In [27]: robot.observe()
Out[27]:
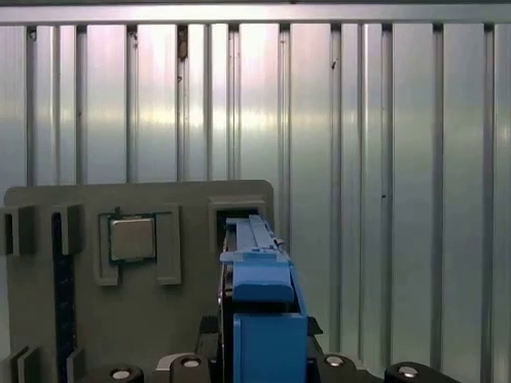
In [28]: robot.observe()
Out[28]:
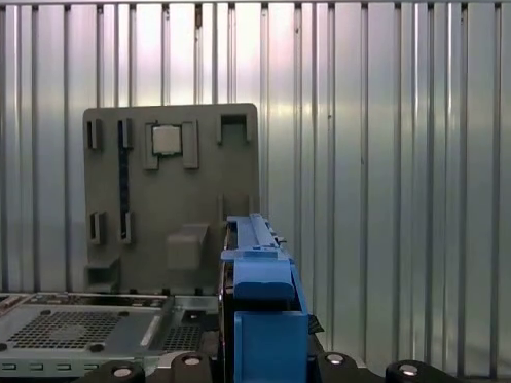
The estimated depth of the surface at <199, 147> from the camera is 0.479 m.
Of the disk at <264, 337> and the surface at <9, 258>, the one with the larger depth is the surface at <9, 258>.
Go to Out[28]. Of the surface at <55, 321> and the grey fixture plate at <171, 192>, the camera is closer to the surface at <55, 321>.
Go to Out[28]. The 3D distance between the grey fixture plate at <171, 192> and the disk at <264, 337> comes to 0.380 m.
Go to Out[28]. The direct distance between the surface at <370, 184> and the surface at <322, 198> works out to 0.061 m.
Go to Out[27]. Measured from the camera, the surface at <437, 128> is 0.326 m away.
